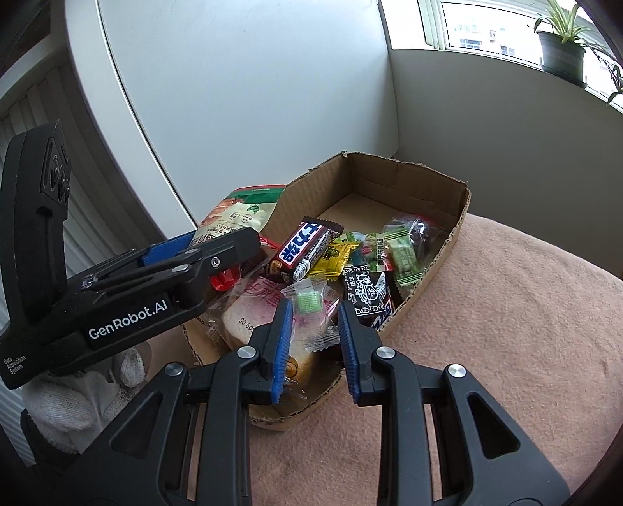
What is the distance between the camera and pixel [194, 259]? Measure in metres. About 0.101 m from the camera.
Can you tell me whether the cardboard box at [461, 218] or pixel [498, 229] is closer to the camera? The cardboard box at [461, 218] is in front.
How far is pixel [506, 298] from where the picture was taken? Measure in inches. It's roughly 6.3 in from the lens.
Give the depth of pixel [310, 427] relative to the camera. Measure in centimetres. About 13.4 cm from the camera.
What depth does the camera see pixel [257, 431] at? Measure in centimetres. The depth is 13.7 cm.
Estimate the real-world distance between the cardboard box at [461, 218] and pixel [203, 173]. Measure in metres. Close to 0.269 m.
